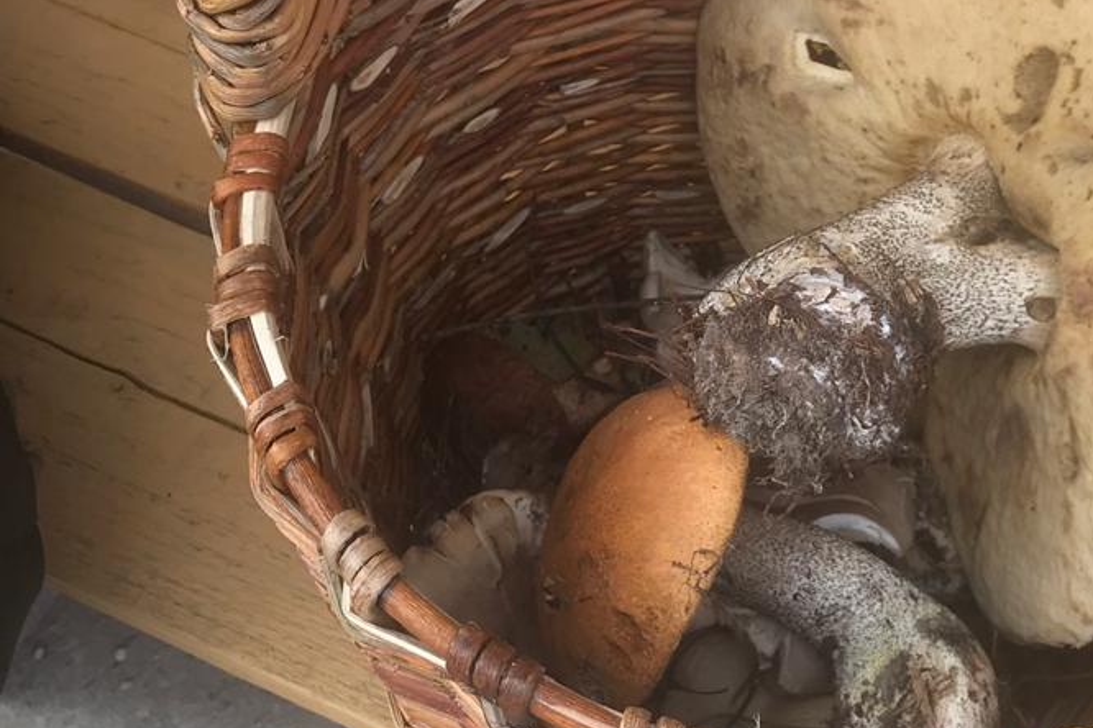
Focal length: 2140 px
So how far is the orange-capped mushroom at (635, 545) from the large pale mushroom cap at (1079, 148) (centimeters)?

14.9cm

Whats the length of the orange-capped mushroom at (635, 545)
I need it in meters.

0.077m

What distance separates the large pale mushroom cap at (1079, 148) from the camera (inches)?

21.3in

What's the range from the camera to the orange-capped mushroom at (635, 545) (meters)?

0.517m

